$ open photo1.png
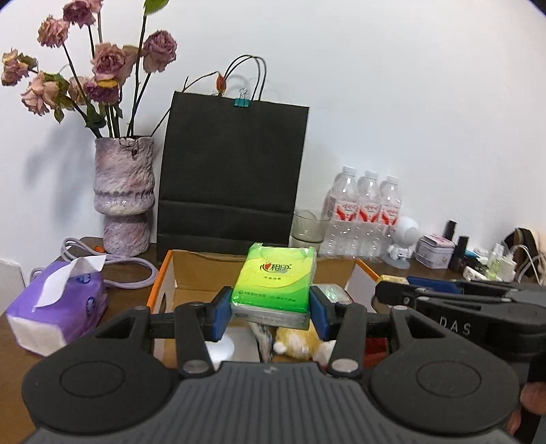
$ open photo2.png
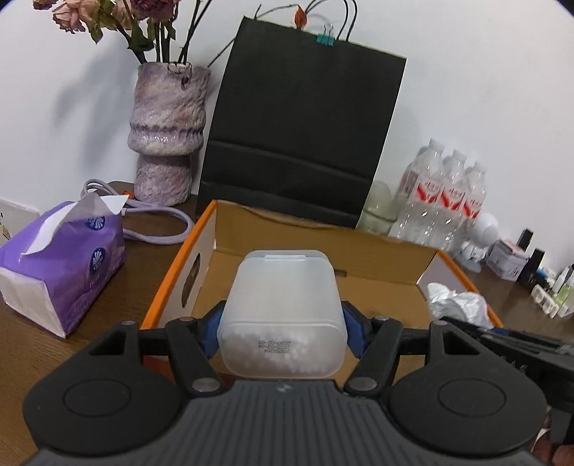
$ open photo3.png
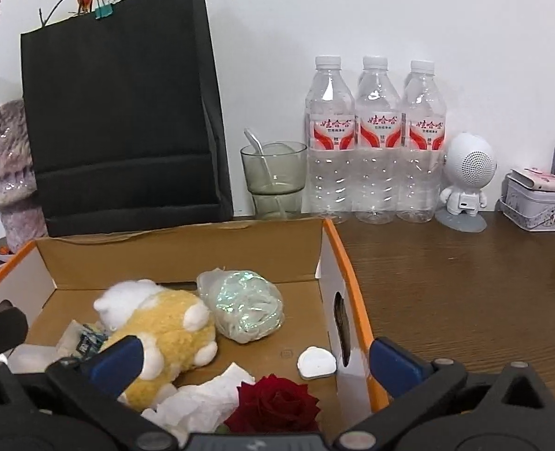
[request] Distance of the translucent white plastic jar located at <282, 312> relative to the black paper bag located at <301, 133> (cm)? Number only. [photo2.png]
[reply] 31.0
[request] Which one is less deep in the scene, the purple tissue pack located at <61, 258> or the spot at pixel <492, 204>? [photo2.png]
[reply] purple tissue pack located at <61, 258>
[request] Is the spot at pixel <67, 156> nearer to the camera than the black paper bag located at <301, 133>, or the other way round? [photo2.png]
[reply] black paper bag located at <301, 133>
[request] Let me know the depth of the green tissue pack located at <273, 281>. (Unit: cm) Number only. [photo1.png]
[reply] 15.1
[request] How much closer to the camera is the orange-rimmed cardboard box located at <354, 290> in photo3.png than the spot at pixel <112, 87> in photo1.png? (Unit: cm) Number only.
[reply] 6.1
